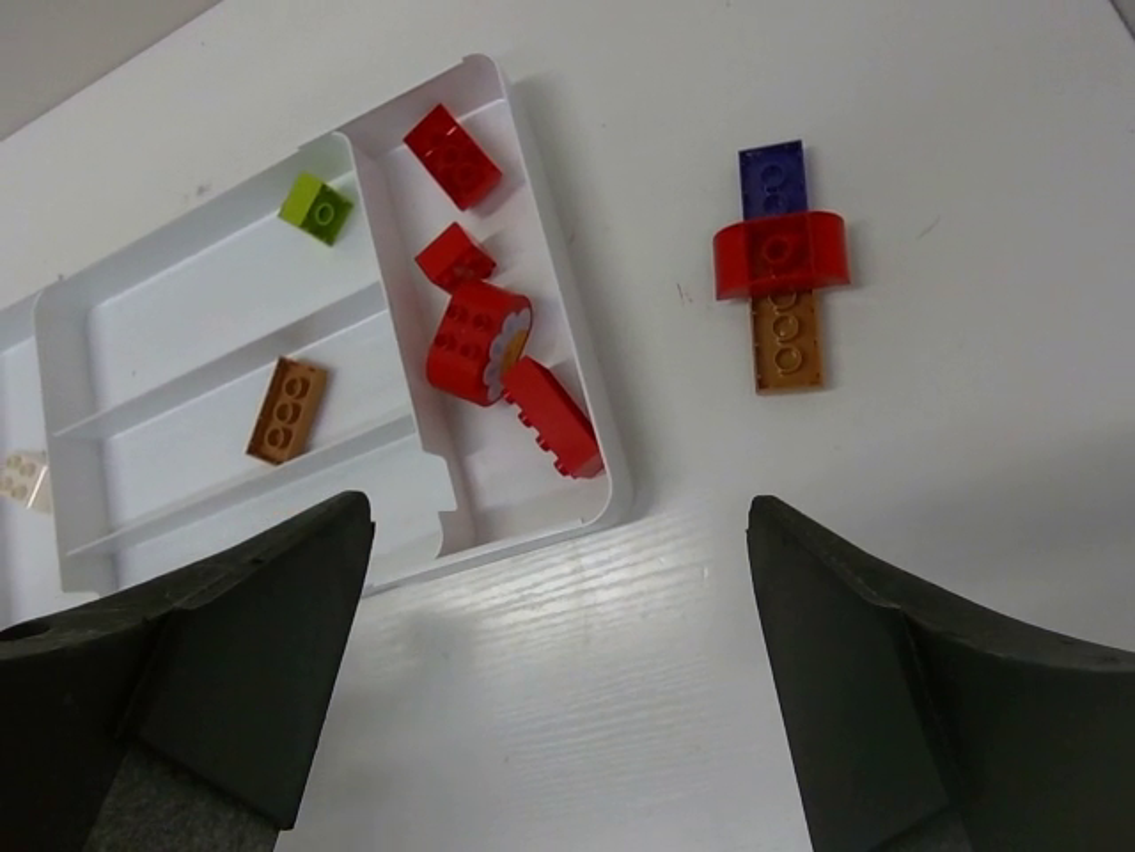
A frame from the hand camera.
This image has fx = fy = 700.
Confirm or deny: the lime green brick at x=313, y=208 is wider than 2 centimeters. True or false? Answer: True
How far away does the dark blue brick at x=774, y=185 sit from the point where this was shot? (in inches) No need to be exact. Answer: Its depth is about 14 inches.
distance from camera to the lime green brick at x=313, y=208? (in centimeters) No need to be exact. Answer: 42 centimeters or so.
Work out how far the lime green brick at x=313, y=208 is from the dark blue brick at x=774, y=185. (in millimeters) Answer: Best guess: 269 millimeters.
